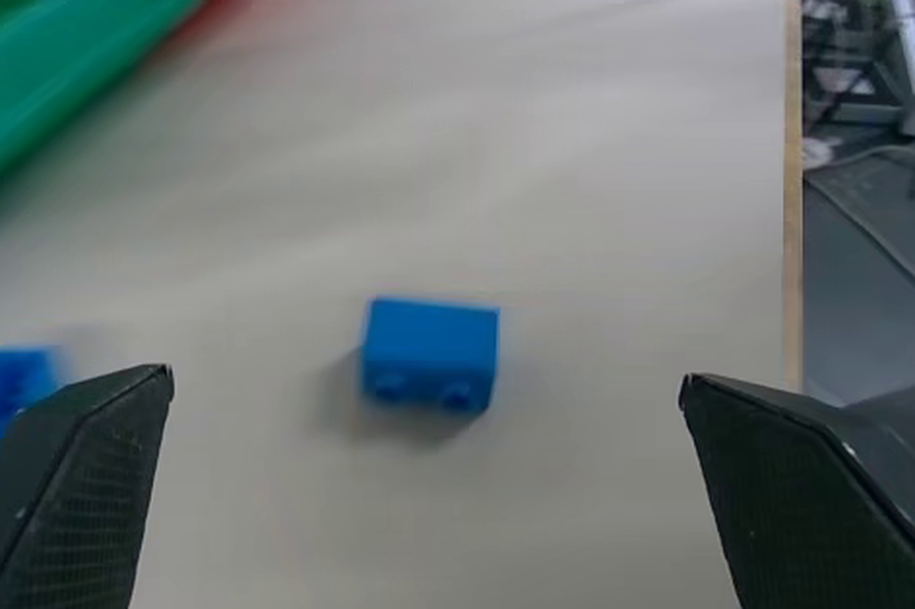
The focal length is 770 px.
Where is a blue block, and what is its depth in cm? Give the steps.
Pixel: (429, 353)
Edges: (361, 349), (496, 362)
Size in the image = √((496 − 361)² + (362 − 349)²) = 136 px
Physical size ≈ 3.1 cm
Depth = focal length × physical size ÷ size in the image = 770 × 3.1 ÷ 136 = 17.6 cm
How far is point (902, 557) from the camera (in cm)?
6.2
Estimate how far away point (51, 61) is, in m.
0.225
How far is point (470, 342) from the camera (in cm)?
17.7
